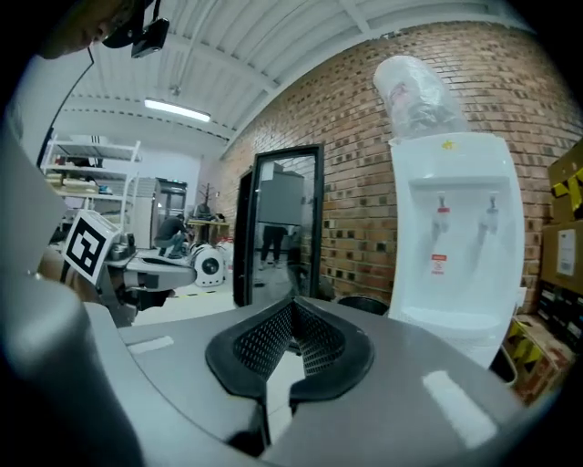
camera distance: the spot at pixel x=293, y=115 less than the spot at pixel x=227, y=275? yes
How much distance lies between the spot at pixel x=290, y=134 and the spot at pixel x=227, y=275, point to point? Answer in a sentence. The spot at pixel x=290, y=134 and the spot at pixel x=227, y=275 sit about 1.616 m from each other.
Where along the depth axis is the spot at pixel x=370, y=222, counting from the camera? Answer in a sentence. In this image, the depth of the spot at pixel x=370, y=222 is roughly 0.665 m.
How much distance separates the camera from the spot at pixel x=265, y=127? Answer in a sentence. The photo places the spot at pixel x=265, y=127 at a depth of 1.509 m.
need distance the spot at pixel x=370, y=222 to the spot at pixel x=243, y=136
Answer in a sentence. Measured point to point, the spot at pixel x=370, y=222 and the spot at pixel x=243, y=136 are 2.365 m apart.
